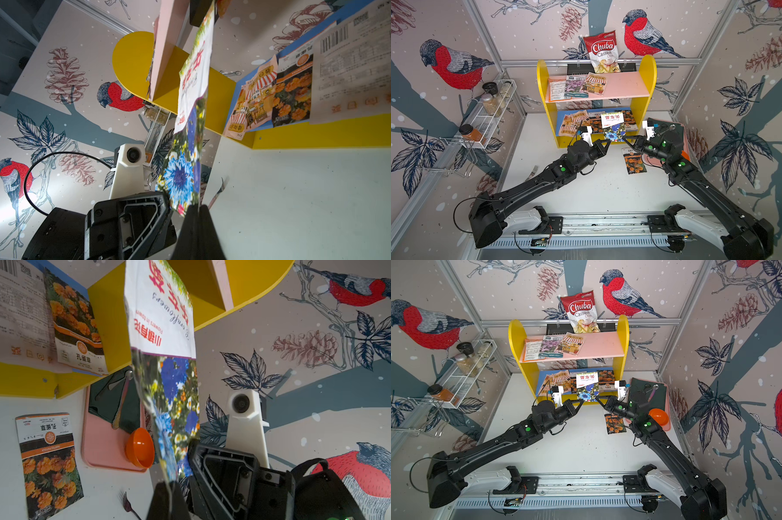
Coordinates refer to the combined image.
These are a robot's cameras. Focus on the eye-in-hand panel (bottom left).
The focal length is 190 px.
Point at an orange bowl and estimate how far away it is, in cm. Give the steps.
Pixel: (141, 448)
Endpoints: (136, 466), (146, 430)
Size in pixels = sqrt((146 - 136)^2 + (466 - 430)^2) = 37 px
Physical size: about 11.0 cm
Distance from the camera = focal length * physical size / size in pixels = 190 * 11.0 / 37 = 56.5 cm
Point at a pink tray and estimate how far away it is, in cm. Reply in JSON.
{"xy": [102, 448], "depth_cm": 50.3}
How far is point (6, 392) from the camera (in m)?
0.34
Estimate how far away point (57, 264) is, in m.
0.52
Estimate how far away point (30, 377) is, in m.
0.39
